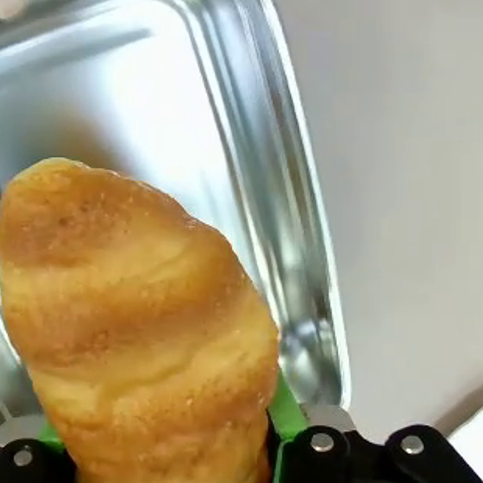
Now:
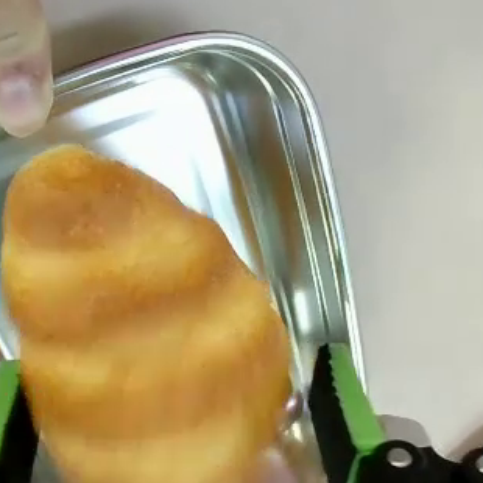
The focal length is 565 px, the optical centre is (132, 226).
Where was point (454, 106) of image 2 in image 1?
[434, 49]
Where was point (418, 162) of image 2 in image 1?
[398, 101]
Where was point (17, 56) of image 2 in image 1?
out of view
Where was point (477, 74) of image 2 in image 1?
[457, 19]
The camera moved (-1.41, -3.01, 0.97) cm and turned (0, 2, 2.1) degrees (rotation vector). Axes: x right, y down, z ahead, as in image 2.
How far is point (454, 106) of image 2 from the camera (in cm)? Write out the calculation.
Same point in image 1: (434, 49)
Lens distortion: too large to triangulate
Depth ≈ 19.9 cm
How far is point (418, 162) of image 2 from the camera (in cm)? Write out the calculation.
Same point in image 1: (398, 101)
Lens distortion: too large to triangulate
Depth ≈ 20.5 cm
